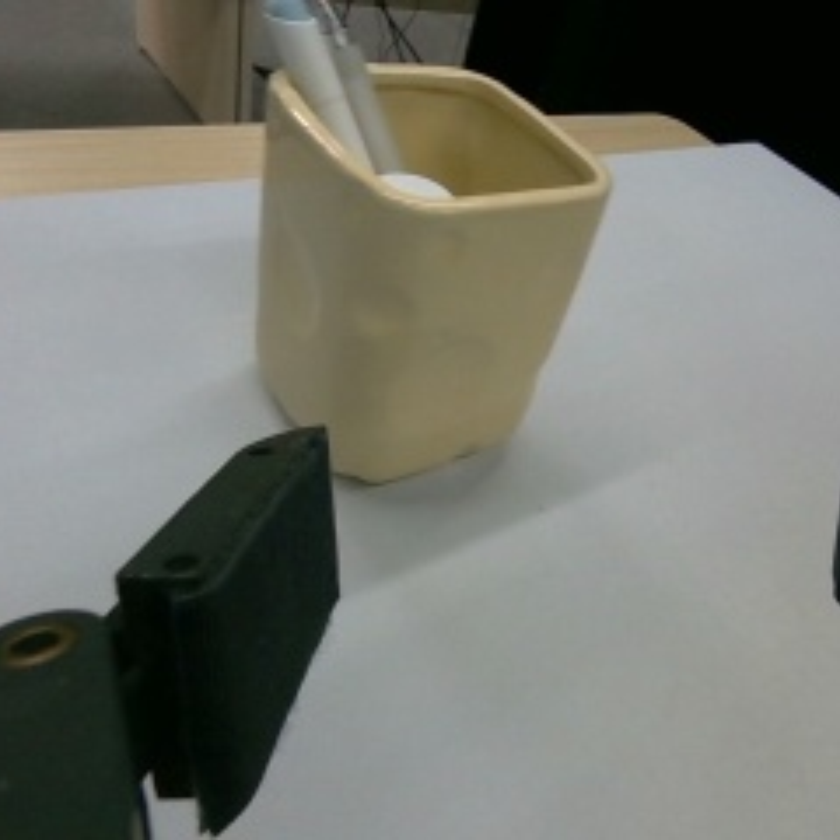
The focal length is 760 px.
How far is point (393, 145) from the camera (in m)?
0.23
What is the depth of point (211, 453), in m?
0.25
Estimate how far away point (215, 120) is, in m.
1.73
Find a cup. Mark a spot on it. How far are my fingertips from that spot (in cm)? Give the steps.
Where the fingertips would meet: pixel (589, 470), depth ≈ 11.4 cm
Cup: pixel (421, 299), depth ≈ 20.1 cm
Ahead = object depth - fingertip depth = 20.1 - 11.4 = 8.7 cm
Right of the fingertips ≈ -3.7 cm
Down from the fingertips ≈ -4.0 cm
Total distance = sqrt(ahead^2 + right^2 + down^2) = sqrt(8.7^2 + (-3.7)^2 + (-4.0)^2) = 10.3 cm
